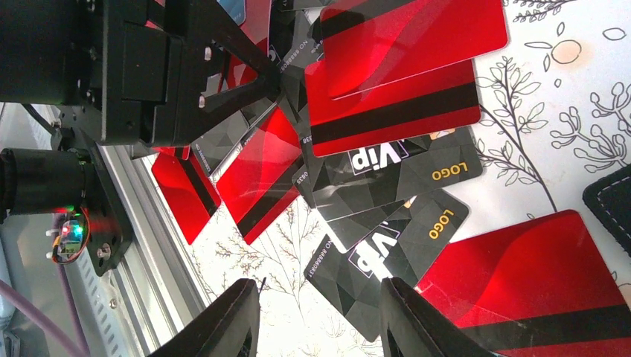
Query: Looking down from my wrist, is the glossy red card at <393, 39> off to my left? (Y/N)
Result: N
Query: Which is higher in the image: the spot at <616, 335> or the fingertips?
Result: The fingertips
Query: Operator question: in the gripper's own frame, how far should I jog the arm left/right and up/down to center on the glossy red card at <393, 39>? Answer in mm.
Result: Right 33 mm; up 68 mm
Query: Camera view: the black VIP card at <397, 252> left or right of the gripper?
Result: Right
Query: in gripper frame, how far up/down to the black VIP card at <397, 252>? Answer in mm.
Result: Down 27 mm
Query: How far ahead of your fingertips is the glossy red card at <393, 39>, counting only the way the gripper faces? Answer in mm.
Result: 102 mm
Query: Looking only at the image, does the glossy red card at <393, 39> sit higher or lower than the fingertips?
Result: Higher
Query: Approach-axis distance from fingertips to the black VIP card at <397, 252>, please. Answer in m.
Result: 0.056 m
